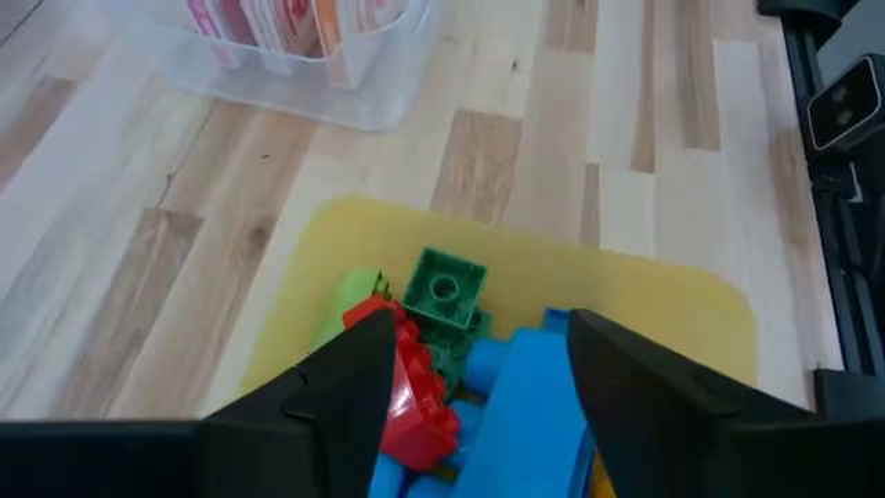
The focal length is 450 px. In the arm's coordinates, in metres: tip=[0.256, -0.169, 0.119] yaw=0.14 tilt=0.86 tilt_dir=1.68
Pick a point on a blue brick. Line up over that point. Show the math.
Blue brick: at (533, 417)
Spot straight below the gripper: (461, 404)
Error right in the picture ≈ 0.027 m
Error up in the picture ≈ -0.007 m
Picture right, in the arm's axes = (cos(yaw), sin(yaw)) = (cos(0.14), sin(0.14)) = (0.990, 0.140)
Picture up, in the arm's axes = (-sin(yaw), cos(yaw)) = (-0.140, 0.990)
Move = error right · picture right + error up · picture up = 0.027 · (0.990, 0.140) + (-0.007) · (-0.140, 0.990) = (0.028, -0.003) m
Goal = tip + move = (0.256, -0.169) + (0.028, -0.003) = (0.284, -0.172) m
Length of the move = √(0.028² + (-0.003)²) = 0.028 m
Lined up to begin with (within 0.02 m)? 0.028 ≥ 0.02, so no
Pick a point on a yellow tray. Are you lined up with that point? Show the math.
Yellow tray: at (692, 311)
Spot straight below the gripper: (461, 404)
Error right in the picture ≈ 0.139 m
Error up in the picture ≈ 0.061 m
Picture right, in the arm's axes = (cos(yaw), sin(yaw)) = (cos(0.14), sin(0.14)) = (0.990, 0.140)
Picture up, in the arm's axes = (-sin(yaw), cos(yaw)) = (-0.140, 0.990)
Move = error right · picture right + error up · picture up = 0.139 · (0.990, 0.140) + 0.061 · (-0.140, 0.990) = (0.129, 0.080) m
Goal = tip + move = (0.256, -0.169) + (0.129, 0.080) = (0.385, -0.089) m
Length of the move = √(0.129² + 0.080²) = 0.152 m
Lined up (within 0.02 m)? 0.152 ≥ 0.02, so no
